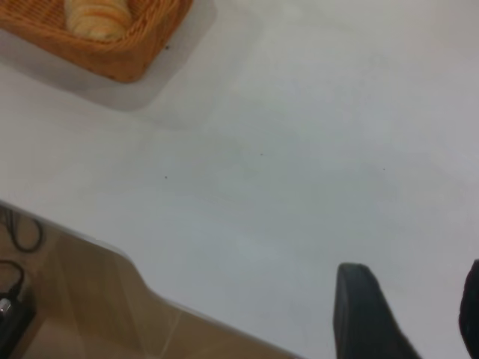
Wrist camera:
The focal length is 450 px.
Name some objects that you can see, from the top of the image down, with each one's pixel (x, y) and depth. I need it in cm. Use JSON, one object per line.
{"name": "brown wicker basket", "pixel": [168, 12], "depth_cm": 45.6}
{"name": "bread roll", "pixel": [102, 20], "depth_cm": 43.9}

